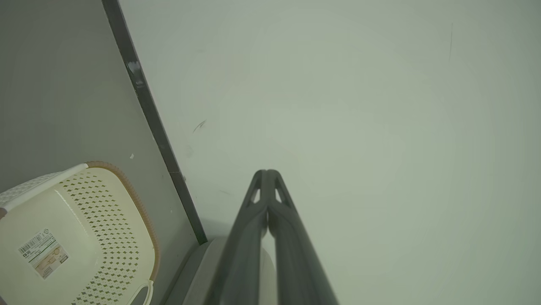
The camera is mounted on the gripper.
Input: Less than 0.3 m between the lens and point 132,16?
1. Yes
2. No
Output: 2
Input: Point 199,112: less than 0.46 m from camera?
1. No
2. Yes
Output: 1
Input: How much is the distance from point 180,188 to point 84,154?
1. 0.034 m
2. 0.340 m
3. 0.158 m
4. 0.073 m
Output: 2
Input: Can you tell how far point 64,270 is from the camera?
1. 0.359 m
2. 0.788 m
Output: 1
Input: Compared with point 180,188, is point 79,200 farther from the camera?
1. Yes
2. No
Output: 2
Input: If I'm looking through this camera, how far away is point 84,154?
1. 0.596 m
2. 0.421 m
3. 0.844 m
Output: 2
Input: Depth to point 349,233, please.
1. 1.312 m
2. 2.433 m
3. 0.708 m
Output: 3
